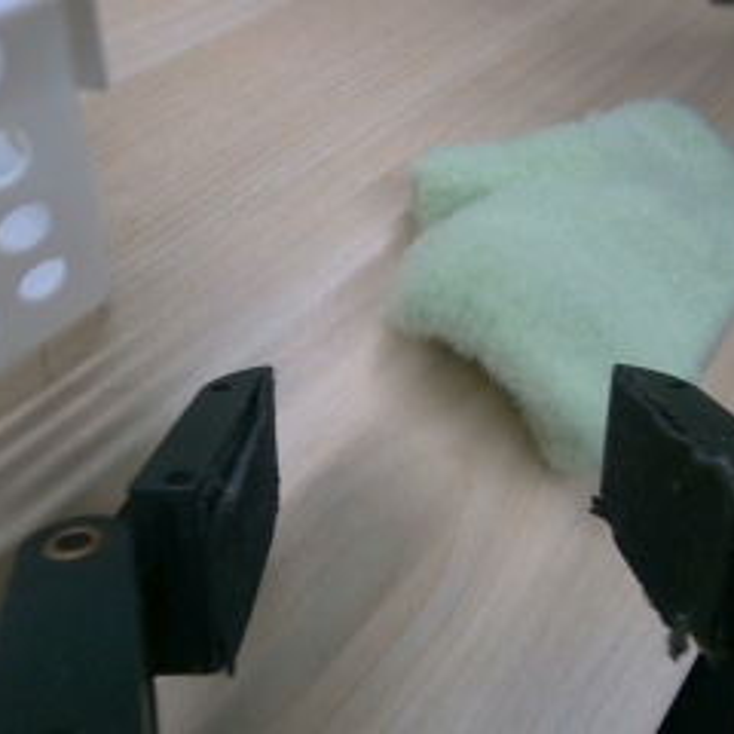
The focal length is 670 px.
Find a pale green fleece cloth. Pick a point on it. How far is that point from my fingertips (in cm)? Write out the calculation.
Where the fingertips would meet: at (448, 411), depth ≈ 11.4 cm
Pale green fleece cloth: at (600, 221), depth ≈ 14.7 cm
Ahead = object depth − fingertip depth = 14.7 − 11.4 = 3.3 cm
Right of the fingertips ≈ 3.7 cm
Down from the fingertips ≈ -4.0 cm
Straight-line distance = √(ahead² + right² + down²) = √(3.3² + 3.7² + (-4.0)²) = 6.4 cm
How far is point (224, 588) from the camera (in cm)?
7.3
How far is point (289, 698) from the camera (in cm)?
11.5
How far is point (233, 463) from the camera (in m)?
0.079
